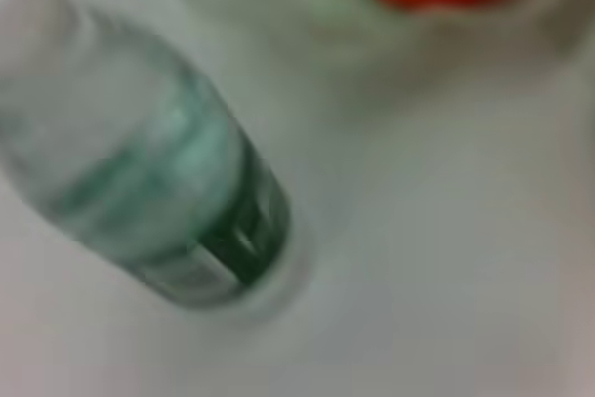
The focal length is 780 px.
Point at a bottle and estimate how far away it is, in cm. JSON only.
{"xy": [132, 175], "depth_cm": 19.8}
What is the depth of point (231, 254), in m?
0.24
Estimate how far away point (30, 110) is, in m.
0.18
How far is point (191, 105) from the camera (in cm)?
20.8
